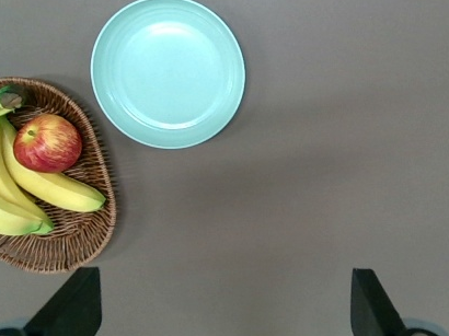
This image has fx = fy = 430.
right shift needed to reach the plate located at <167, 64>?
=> No
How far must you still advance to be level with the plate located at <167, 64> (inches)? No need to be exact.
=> Around 16 inches to go.
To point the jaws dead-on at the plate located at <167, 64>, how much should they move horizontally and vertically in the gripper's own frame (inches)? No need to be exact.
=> Go 4 inches to the left and 4 inches up.
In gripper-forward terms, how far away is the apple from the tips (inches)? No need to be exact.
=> 14 inches more.
